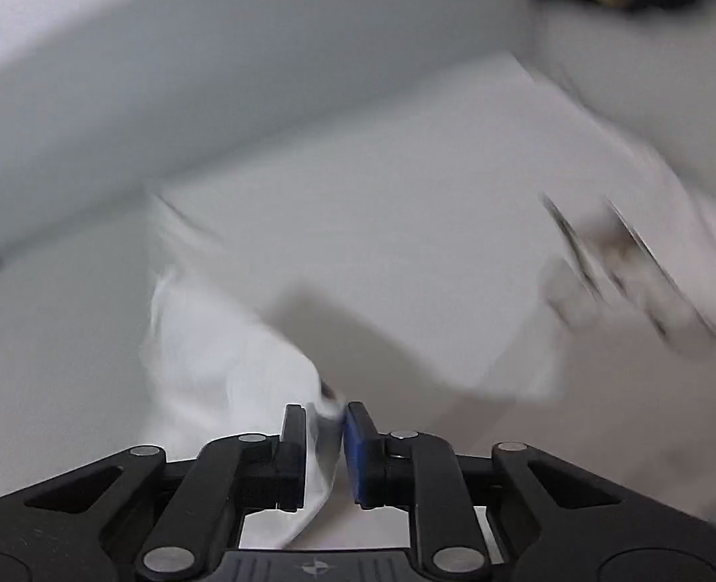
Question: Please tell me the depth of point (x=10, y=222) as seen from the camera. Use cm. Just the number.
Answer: 60.1

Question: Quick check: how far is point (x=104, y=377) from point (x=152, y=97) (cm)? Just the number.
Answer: 38.4

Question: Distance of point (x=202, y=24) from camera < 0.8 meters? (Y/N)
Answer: Y.

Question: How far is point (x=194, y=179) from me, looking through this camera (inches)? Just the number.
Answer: 23.2

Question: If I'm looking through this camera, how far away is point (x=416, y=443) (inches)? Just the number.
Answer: 4.1

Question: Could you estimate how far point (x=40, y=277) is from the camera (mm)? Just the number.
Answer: 516

